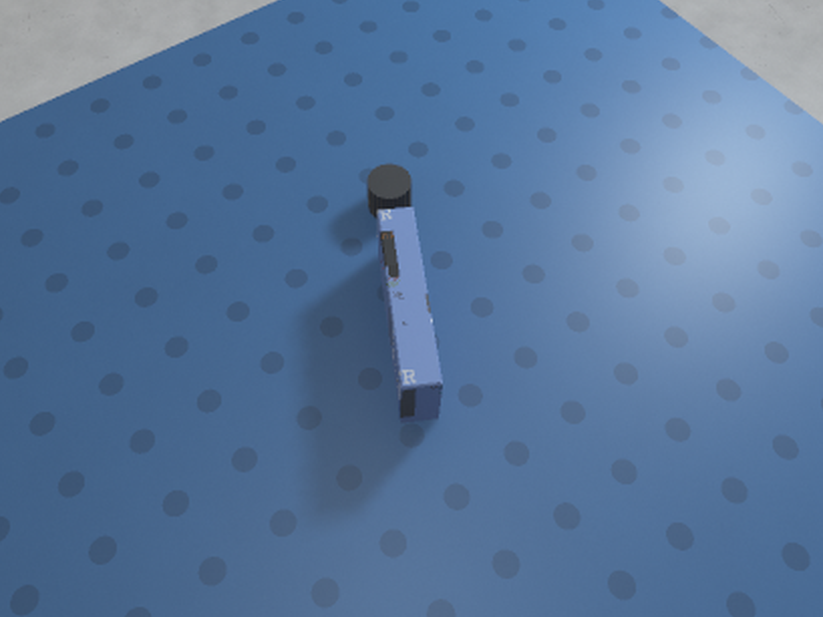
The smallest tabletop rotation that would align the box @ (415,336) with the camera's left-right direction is 82°.
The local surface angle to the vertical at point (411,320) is 90°.
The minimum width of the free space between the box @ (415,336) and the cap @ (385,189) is 1.9cm.
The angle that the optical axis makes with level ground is 61°.
